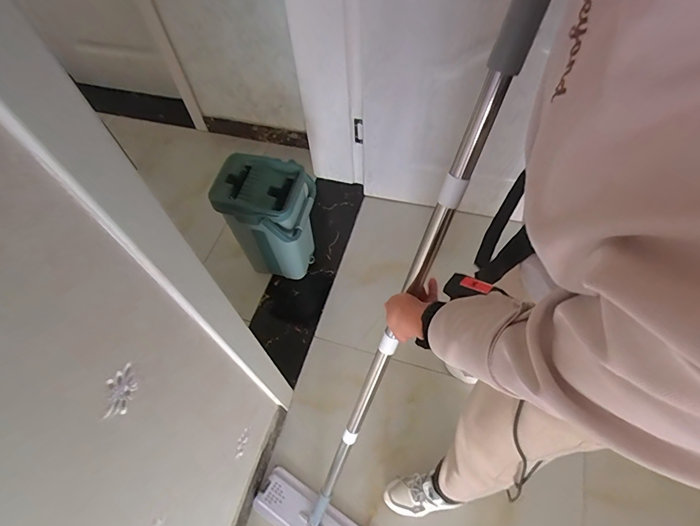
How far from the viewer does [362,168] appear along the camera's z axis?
4.693 feet

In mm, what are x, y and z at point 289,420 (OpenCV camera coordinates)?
(-172, 447, 1115)

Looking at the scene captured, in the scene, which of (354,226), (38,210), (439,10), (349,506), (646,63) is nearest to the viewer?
(646,63)

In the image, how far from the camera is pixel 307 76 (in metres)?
1.160

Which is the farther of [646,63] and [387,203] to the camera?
[387,203]

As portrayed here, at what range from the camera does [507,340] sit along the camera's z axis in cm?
29.5

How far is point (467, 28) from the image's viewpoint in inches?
35.80

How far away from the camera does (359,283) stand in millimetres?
1269

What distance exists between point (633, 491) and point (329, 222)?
1.131m

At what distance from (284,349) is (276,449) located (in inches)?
11.16

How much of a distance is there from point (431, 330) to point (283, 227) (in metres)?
0.740

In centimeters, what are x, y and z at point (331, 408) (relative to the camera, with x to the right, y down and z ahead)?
(-5.3, 41.7, 112.8)

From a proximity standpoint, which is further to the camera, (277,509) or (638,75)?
(277,509)

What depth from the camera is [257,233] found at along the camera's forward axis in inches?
45.06

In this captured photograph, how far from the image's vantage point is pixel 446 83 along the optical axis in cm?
100.7

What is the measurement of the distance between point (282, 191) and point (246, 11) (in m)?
0.604

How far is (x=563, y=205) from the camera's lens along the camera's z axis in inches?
8.08

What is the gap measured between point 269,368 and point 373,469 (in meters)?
0.401

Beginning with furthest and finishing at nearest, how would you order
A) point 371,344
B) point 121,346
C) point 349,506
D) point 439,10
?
point 371,344 → point 349,506 → point 439,10 → point 121,346

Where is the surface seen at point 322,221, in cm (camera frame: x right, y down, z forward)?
(-10.0, -14.8, 143.8)

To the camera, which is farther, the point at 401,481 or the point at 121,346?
the point at 401,481

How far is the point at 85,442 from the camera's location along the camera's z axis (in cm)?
41.8

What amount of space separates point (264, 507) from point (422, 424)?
1.526ft
